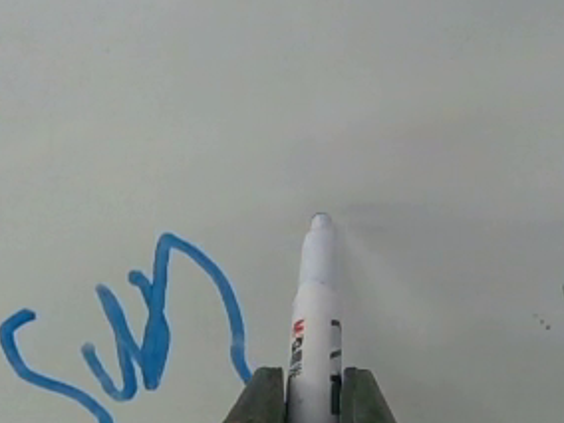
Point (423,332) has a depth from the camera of 20.4 centimeters.
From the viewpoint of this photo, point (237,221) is 19.1 centimeters away.
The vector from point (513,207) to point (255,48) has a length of 7.5 centimeters.
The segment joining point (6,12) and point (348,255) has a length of 9.4 centimeters.
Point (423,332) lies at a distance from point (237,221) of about 5.8 centimeters.
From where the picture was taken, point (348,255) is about 19.6 centimeters away.
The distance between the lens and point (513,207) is 19.5 centimeters.
